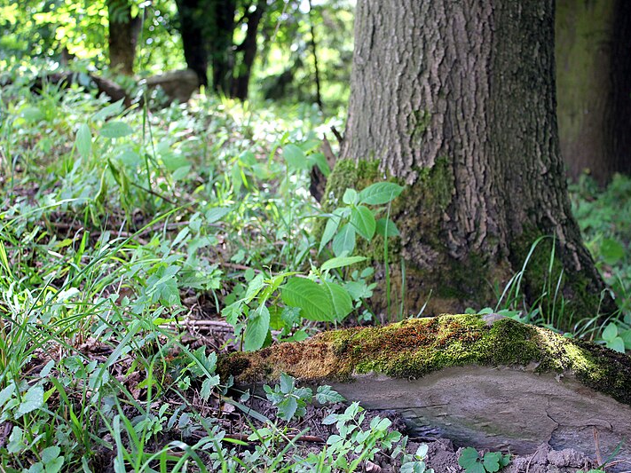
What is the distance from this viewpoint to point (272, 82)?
10474 mm

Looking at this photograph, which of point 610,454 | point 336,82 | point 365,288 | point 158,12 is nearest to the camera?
point 610,454

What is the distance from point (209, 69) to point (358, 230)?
866 centimetres

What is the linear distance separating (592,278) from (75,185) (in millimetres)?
2620

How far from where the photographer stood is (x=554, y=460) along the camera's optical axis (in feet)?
5.30

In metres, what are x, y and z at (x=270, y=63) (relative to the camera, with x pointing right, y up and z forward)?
(-1.15, 4.41, 14.34)

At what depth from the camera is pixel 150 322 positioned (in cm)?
179

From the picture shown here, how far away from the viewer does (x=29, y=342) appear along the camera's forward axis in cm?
187

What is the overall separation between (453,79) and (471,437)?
155cm

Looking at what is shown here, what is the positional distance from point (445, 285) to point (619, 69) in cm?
453

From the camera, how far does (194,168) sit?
389 centimetres

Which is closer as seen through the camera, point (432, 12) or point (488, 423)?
point (488, 423)

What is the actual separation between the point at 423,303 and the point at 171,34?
828 cm

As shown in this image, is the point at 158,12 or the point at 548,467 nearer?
the point at 548,467

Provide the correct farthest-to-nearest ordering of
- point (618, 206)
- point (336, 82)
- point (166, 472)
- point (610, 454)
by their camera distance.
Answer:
1. point (336, 82)
2. point (618, 206)
3. point (610, 454)
4. point (166, 472)

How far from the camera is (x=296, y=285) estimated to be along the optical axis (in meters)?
1.81

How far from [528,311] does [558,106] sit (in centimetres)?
393

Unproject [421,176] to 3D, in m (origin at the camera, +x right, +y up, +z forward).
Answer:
(0.48, 0.27, 2.54)

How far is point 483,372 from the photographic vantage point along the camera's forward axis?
5.62ft

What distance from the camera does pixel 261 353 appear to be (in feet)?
6.22

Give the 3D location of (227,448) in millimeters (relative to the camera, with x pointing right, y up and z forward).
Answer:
(-255, -617, 1641)

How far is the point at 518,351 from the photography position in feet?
5.60
